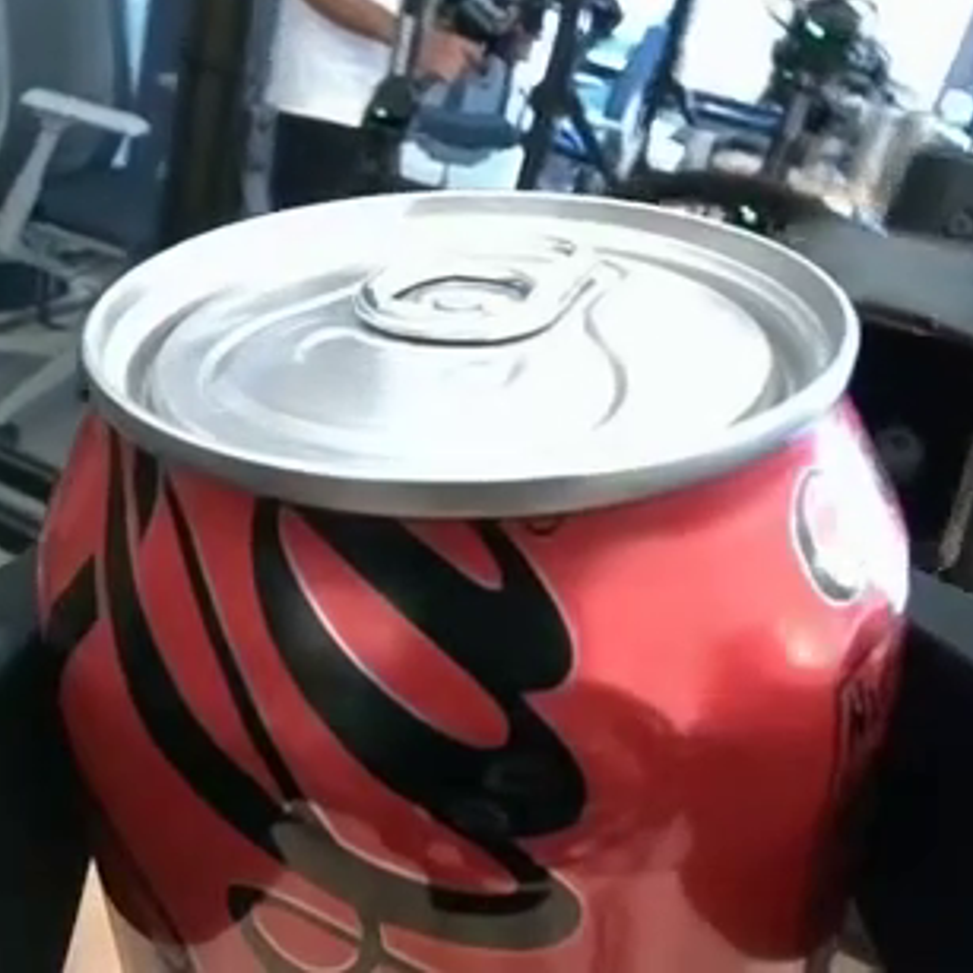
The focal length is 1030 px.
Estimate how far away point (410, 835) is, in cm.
6.3
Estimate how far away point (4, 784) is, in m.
0.071
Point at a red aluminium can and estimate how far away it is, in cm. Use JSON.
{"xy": [476, 549], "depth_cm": 6.1}
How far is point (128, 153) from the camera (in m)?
2.593
